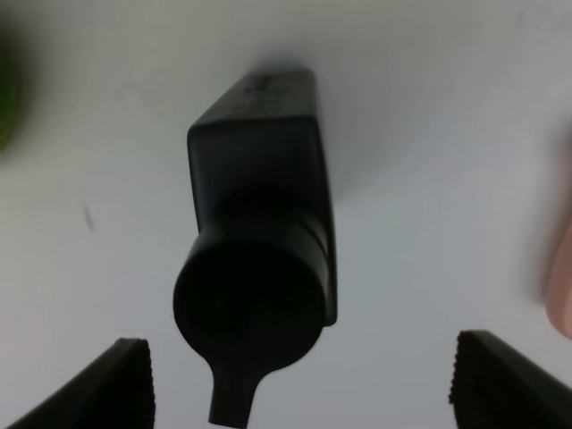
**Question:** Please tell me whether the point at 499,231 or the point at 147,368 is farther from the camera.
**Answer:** the point at 499,231

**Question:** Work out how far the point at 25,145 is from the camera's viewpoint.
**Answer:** 230 mm

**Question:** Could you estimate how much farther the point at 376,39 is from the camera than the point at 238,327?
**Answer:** 106 mm

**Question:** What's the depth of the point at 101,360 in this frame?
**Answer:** 106 mm

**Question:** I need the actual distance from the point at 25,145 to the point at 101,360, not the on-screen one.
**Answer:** 156 mm

